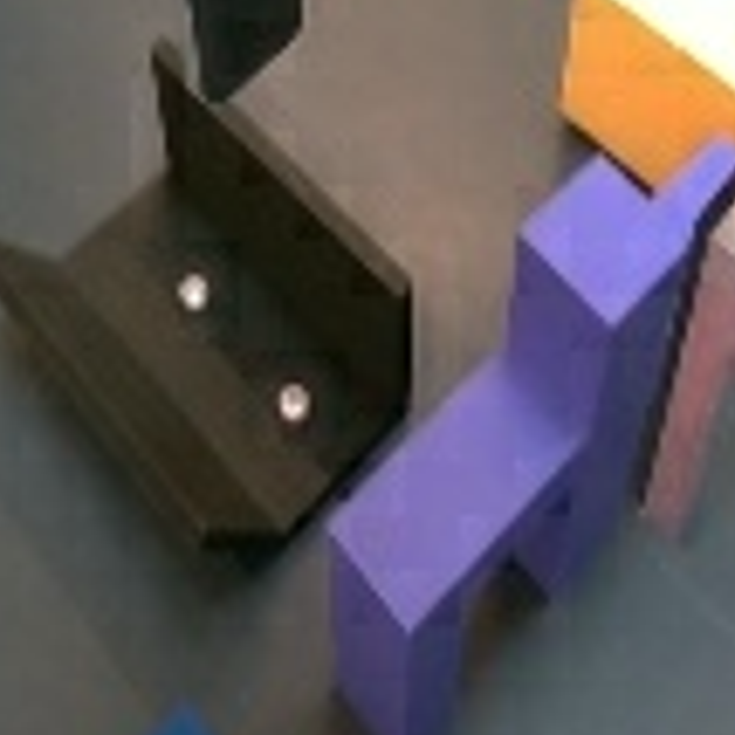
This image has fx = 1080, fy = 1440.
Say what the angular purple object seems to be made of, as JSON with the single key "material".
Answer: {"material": "plastic"}
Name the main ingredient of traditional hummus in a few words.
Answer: Chickpeas
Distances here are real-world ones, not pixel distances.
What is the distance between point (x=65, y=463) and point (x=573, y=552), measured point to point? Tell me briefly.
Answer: They're about 16 centimetres apart.
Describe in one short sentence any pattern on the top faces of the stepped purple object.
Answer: The top faces are a plain, solid purple with no clear pattern.
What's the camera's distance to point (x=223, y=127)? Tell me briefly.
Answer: It's 35 centimetres away.
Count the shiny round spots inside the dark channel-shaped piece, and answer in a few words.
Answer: Two shiny spots
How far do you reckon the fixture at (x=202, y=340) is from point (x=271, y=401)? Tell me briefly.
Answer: Best guess: 3 centimetres.
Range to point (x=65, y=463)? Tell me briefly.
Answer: It's about 35 centimetres away.
